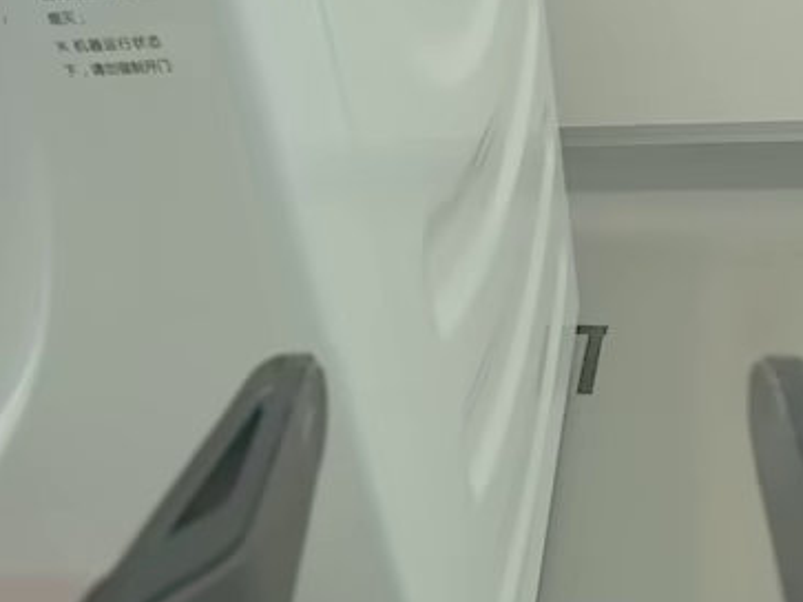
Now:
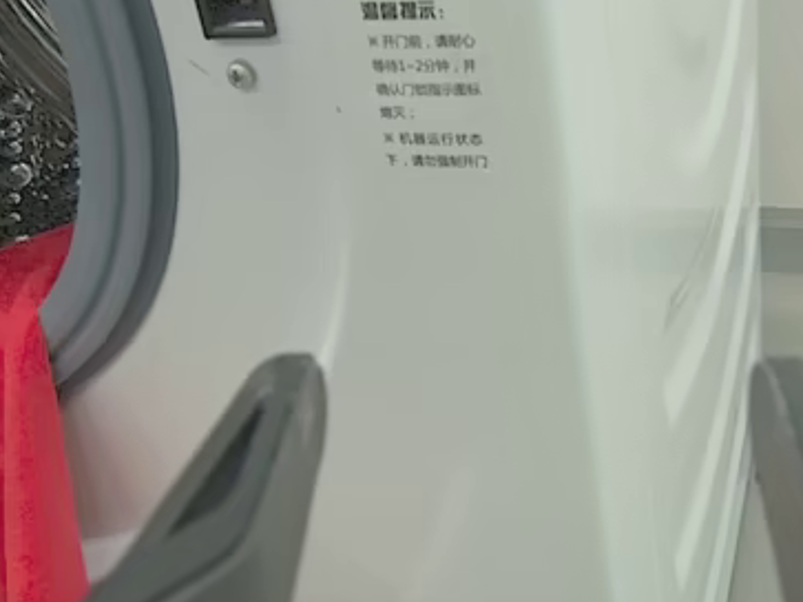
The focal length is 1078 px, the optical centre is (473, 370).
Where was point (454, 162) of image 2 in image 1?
[136, 68]
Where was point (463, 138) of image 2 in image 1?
[140, 41]
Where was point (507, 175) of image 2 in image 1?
[193, 77]
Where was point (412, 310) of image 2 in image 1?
[123, 231]
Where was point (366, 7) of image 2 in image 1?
out of view
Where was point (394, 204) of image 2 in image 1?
[83, 118]
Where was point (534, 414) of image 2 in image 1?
[268, 330]
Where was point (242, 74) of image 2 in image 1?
out of view
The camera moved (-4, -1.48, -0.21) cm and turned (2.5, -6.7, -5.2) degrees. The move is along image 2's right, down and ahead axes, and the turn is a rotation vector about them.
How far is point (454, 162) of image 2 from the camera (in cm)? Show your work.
Match in image 1: (136, 68)
Lens distortion: small
With the camera's turn undone = (136, 68) rotated by (-2.5, 6.7, 5.2) degrees = (298, 103)
Parallax in x = 298 - 454 = -156 px
Pixels from centre = 298 - 473 = -175 px
Depth = (focal length * move right - pixels from centre * move ahead) / parallax = (1078 * (-4) - (-175) * (-0.21)) / (-156) = (-4312 - 36.75) / (-156) = -4348.75 / (-156) = 27.9 cm
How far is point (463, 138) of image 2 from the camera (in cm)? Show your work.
Match in image 1: (140, 41)
Lens distortion: small
With the camera's turn undone = (140, 41) rotated by (-2.5, 6.7, 5.2) degrees = (304, 78)
Parallax in x = 304 - 463 = -159 px
Pixels from centre = 304 - 473 = -169 px
Depth = (focal length * move right - pixels from centre * move ahead) / parallax = (1078 * (-4) - (-169) * (-0.21)) / (-159) = (-4312 - 35.49) / (-159) = -4347.49 / (-159) = 27.3 cm
